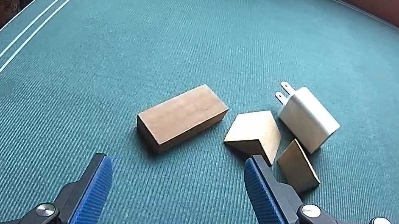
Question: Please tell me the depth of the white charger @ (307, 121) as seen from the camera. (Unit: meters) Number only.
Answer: 0.17

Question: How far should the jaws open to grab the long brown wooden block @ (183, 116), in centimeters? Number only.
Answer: 3

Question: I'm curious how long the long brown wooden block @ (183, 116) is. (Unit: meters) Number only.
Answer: 0.06

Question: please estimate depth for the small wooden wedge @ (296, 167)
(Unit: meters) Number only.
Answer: 0.15

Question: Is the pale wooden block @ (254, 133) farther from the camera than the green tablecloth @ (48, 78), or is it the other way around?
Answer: green tablecloth

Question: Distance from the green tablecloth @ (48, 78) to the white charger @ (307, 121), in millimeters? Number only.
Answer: 205

